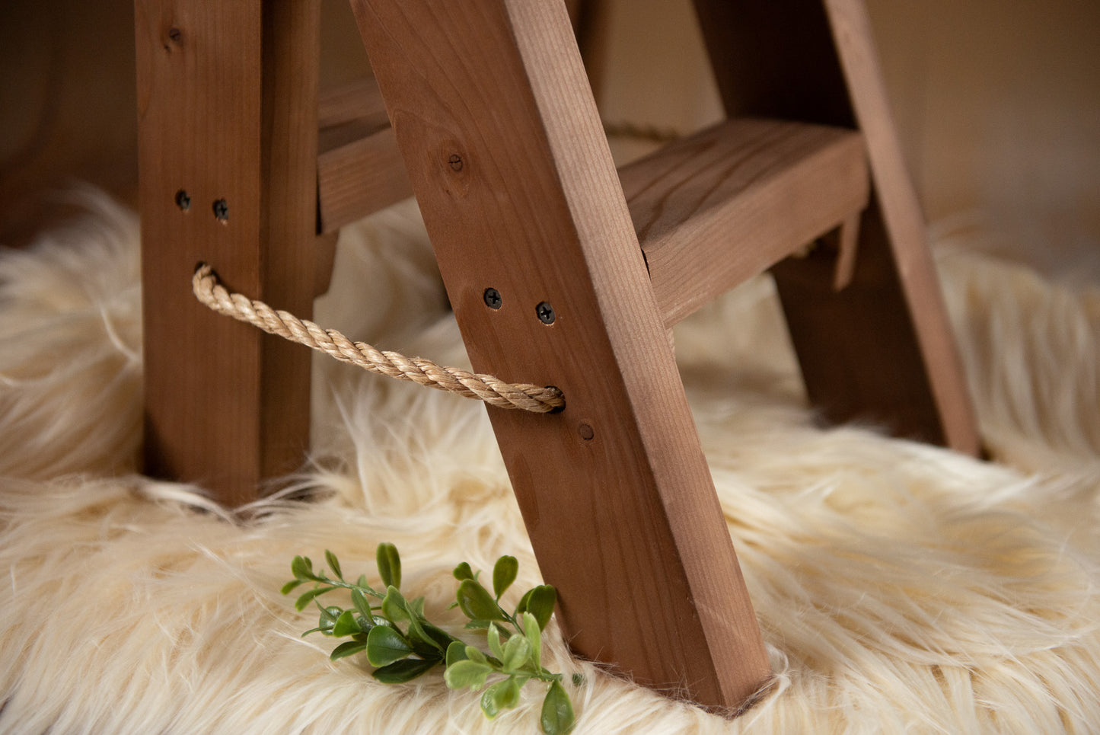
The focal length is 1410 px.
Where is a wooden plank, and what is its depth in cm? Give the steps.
Location: (738, 202)
Edges: (642, 247), (862, 145)
Size in the image = √((862 − 642)² + (247 − 145)²) = 242 px
Actual size ≈ 13.7 cm
Depth = focal length × actual size ÷ size in the image = 1410 × 13.7 ÷ 242 = 79.8 cm
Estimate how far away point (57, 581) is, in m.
0.738
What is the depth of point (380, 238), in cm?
104.9
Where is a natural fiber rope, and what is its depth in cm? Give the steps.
Location: (373, 356)
Edges: (195, 292), (565, 405)
Size in the image = √((565 − 195)² + (405 − 292)²) = 387 px
Actual size ≈ 18.7 cm
Depth = focal length × actual size ÷ size in the image = 1410 × 18.7 ÷ 387 = 68.1 cm
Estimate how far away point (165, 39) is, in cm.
74.8
